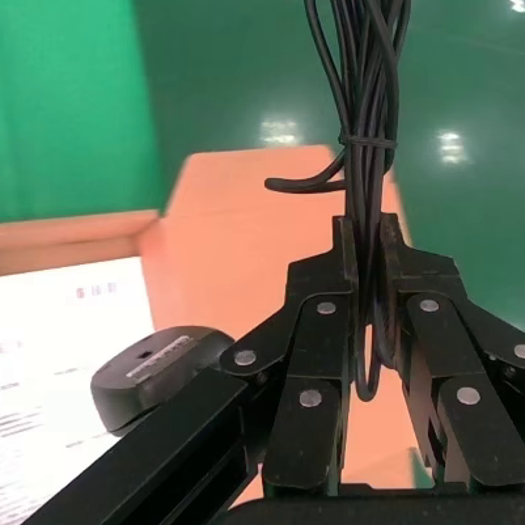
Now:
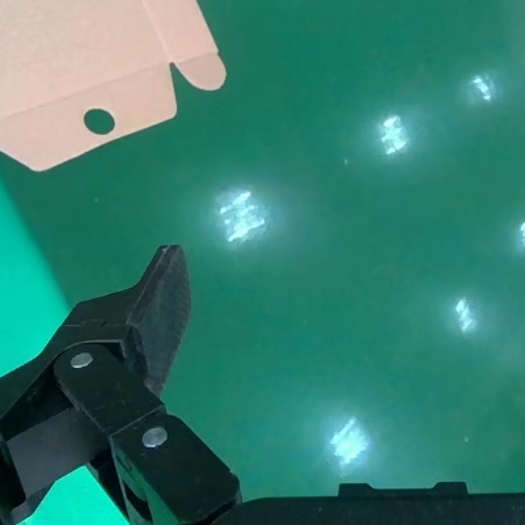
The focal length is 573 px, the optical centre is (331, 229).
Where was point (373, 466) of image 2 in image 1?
out of view
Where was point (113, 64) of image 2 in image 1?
[363, 453]
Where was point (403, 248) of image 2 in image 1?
out of view
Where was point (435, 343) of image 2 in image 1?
out of view
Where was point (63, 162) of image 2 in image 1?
out of view
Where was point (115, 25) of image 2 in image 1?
[371, 410]
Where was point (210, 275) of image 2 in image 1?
out of view
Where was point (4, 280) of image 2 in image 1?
out of view
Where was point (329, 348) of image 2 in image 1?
out of view
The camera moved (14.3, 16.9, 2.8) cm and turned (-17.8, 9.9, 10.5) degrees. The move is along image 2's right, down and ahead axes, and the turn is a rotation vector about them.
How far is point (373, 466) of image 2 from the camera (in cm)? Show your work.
Same point in image 1: out of view, so can't triangulate
Depth by eye ≈ 63.4 cm
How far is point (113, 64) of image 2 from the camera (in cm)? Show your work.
Same point in image 1: (363, 453)
Lens distortion: small
With the camera's turn undone = (363, 453) rotated by (17.8, -9.9, -10.5) degrees = (287, 265)
Parallax in y = 265 - 64 = 201 px
Pixels from centre = 265 - 229 = 36 px
Depth = (focal length * move down - pixels from centre * move ahead) / parallax = (573 * 16.9 - 36 * 2.8) / 201 = (9683.7 - 100.8) / 201 = 9582.9 / 201 = 47.7 cm
